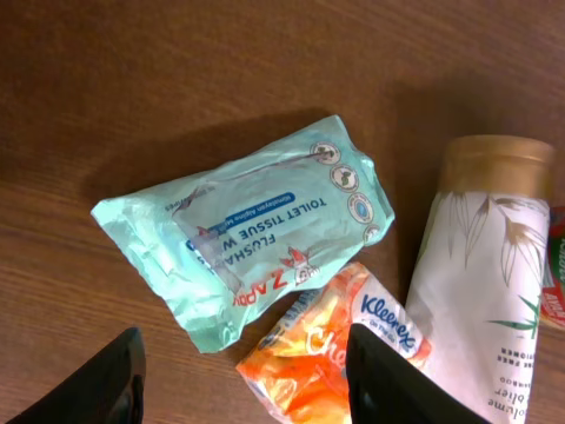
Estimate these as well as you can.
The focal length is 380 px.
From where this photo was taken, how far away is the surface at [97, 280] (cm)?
Depth: 16.5 cm.
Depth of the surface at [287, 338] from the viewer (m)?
Its depth is about 0.170 m.
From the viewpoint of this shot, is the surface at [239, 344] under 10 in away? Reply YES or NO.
YES
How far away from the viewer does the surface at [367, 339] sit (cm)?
About 8.8 cm from the camera.
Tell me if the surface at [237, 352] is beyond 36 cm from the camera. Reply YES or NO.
NO
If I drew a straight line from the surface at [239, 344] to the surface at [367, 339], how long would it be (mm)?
They're about 108 mm apart.
